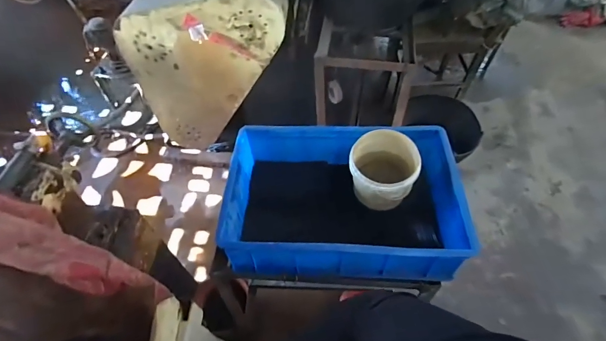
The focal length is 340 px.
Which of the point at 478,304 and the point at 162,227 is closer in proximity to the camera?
the point at 478,304

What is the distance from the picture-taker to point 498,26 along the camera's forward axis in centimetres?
150.3

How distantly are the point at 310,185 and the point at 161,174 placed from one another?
1099 mm

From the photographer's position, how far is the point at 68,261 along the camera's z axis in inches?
21.24

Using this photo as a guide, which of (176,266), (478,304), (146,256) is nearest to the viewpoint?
(146,256)

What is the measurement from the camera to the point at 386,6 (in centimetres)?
140.9

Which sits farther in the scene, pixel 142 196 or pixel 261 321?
pixel 142 196

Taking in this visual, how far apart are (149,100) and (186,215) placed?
1.810 feet

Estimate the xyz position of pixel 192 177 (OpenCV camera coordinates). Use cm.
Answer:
(-56.5, 3.7, 174.3)

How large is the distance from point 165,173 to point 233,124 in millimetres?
531

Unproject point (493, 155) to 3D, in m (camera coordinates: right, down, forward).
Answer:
(0.900, -0.069, 1.619)

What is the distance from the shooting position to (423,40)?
1807 millimetres

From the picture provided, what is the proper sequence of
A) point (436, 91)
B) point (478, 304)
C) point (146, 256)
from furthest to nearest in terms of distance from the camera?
1. point (436, 91)
2. point (478, 304)
3. point (146, 256)

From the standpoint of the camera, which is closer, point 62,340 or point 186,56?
point 62,340

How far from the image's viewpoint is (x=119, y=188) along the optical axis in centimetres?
174.2

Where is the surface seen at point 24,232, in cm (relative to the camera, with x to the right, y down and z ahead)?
(-42.5, 9.4, 52.2)

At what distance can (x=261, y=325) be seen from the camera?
114.5 centimetres

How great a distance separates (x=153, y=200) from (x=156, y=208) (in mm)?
46

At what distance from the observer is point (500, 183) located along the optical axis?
5.289 ft

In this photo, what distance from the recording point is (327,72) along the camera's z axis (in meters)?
1.32

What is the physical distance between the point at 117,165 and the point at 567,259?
215.0 cm

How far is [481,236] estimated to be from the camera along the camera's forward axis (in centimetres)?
159.2

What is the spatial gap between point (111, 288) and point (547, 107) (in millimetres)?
2443
